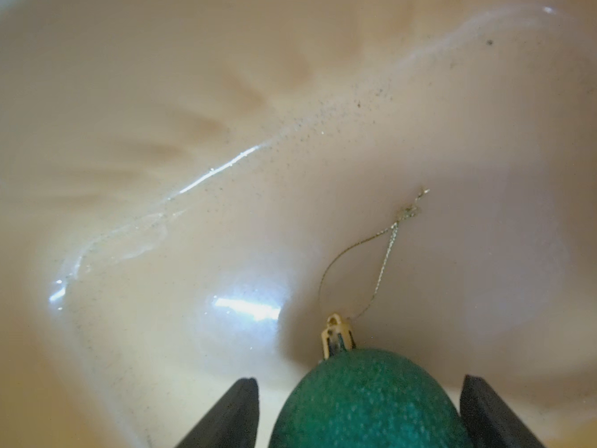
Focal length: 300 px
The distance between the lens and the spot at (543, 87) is 0.085 metres.
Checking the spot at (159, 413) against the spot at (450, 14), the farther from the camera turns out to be the spot at (159, 413).
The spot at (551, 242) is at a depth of 0.094 metres.
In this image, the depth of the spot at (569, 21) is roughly 0.080 metres.
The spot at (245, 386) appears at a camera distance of 0.091 metres.
